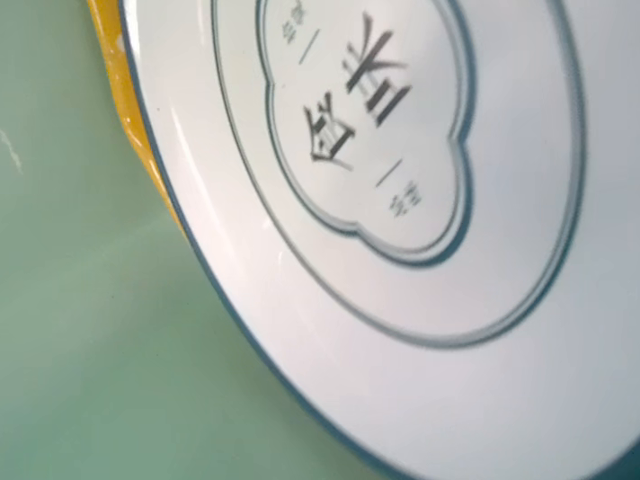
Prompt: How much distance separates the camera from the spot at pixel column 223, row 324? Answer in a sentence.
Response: That's 217 millimetres.

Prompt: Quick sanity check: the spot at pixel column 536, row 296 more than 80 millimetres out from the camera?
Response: yes

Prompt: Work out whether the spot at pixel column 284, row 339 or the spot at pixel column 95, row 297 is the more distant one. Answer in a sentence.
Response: The spot at pixel column 95, row 297 is the farther one.

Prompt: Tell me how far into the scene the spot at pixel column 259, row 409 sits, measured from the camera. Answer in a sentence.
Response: I'd estimate 194 millimetres.

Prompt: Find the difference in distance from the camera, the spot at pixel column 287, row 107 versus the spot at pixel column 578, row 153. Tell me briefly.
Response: 54 millimetres.

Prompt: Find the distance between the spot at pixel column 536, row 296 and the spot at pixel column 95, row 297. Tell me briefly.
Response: 163 millimetres or so.

